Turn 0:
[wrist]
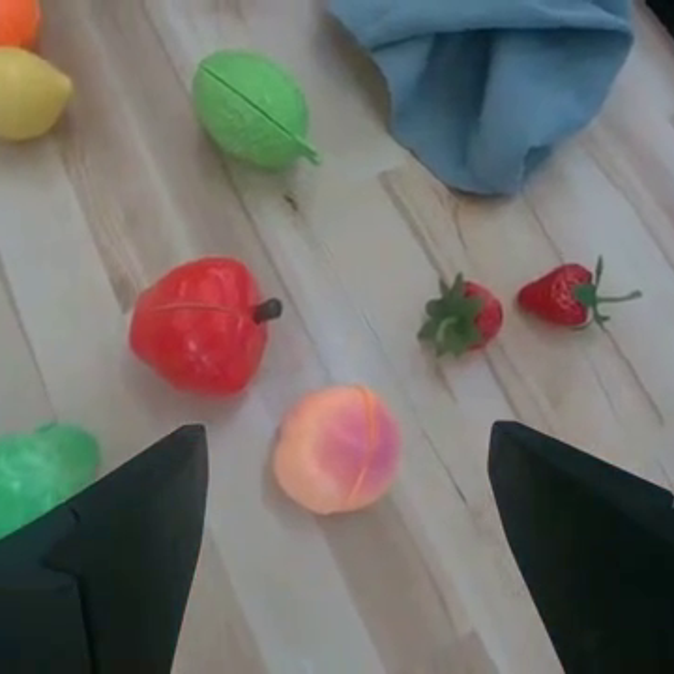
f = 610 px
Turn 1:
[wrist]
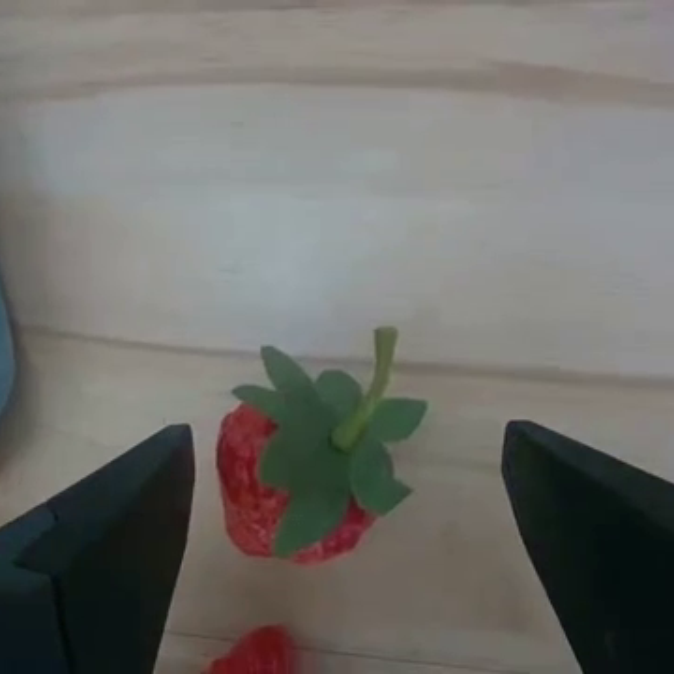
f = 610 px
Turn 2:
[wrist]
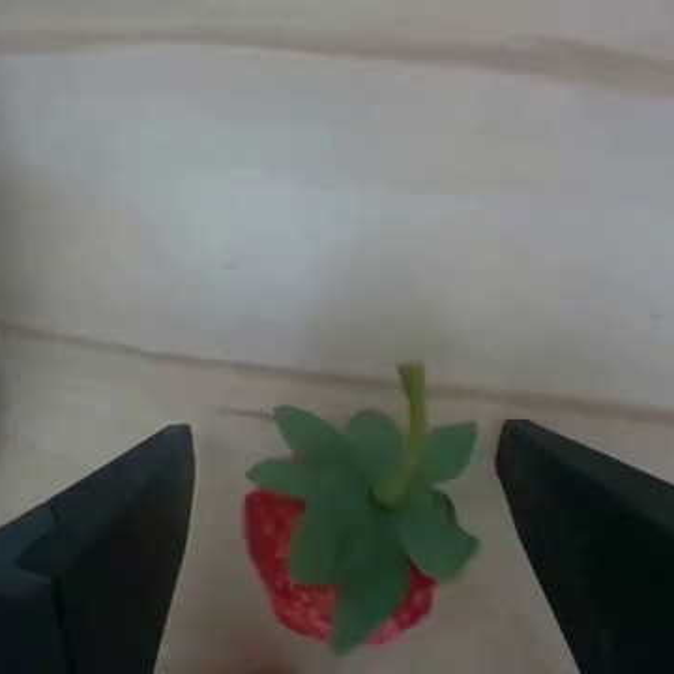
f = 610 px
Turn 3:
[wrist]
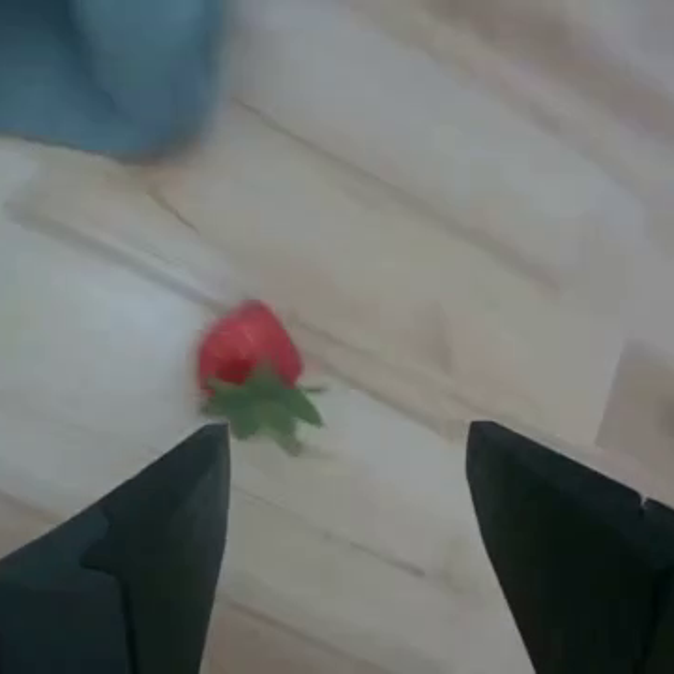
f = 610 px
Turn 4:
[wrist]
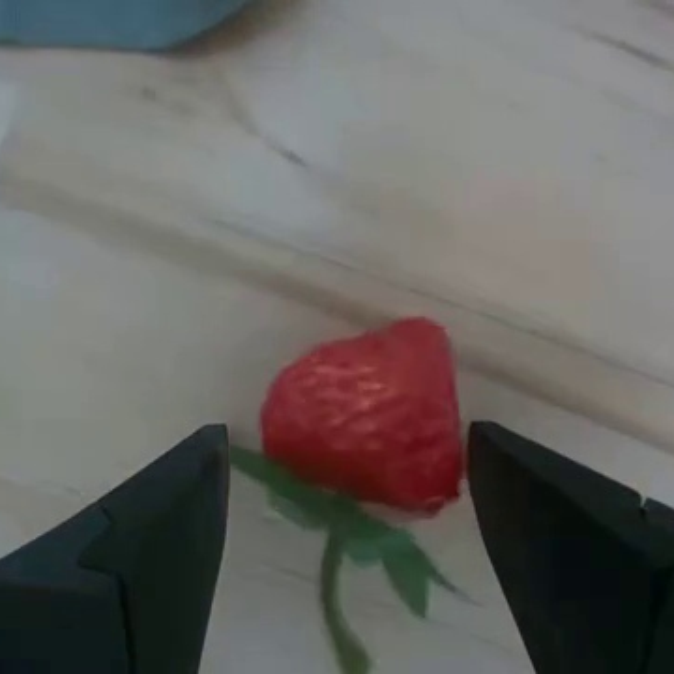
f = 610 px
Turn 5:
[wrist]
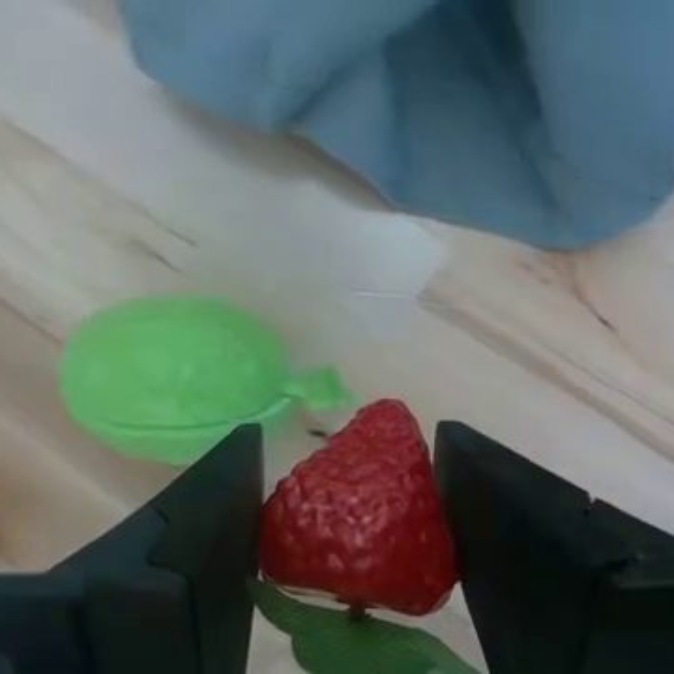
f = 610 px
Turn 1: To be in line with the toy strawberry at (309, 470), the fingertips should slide 0.8 cm left.
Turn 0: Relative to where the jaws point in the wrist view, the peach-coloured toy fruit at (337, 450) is 6.9 cm down.
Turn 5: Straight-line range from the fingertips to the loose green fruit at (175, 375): 6.4 cm.
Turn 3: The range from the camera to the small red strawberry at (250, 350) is 18.4 cm.
